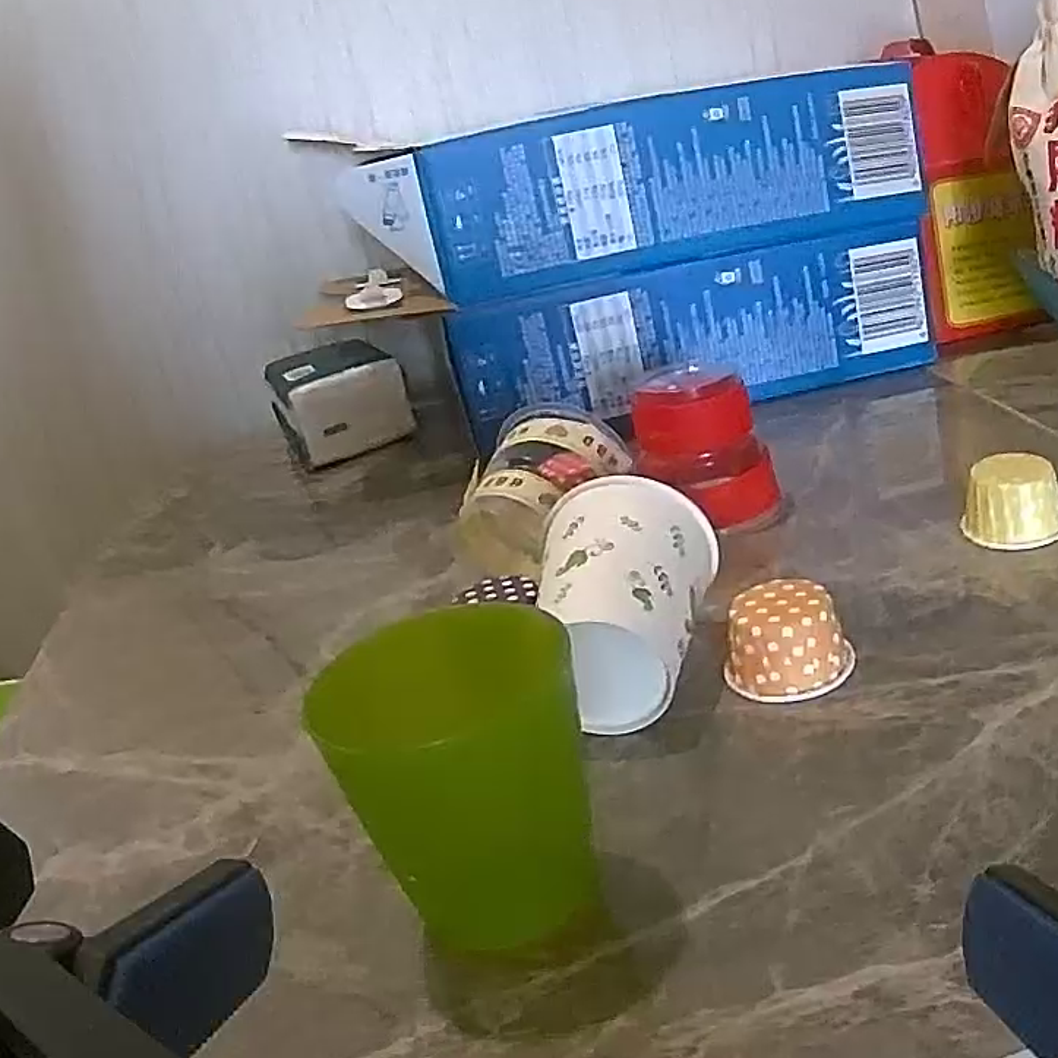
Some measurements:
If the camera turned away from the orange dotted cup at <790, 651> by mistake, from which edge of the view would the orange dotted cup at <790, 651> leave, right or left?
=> Right
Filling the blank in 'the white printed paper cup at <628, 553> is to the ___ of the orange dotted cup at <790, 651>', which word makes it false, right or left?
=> Right
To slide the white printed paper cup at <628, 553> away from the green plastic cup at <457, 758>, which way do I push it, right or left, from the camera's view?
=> Right
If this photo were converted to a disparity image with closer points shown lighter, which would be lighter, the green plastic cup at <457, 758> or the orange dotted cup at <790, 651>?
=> The green plastic cup
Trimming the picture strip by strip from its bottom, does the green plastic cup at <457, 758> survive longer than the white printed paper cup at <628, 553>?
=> No
